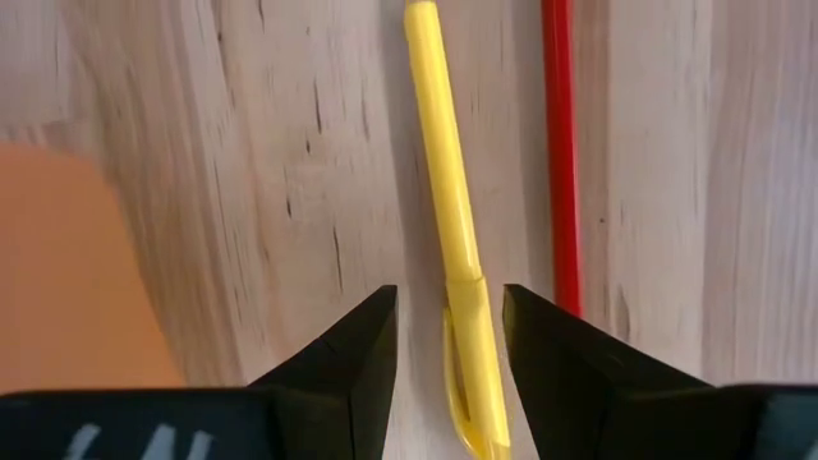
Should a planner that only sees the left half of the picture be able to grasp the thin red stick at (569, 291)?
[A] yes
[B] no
B
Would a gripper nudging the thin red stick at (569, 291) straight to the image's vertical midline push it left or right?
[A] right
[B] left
B
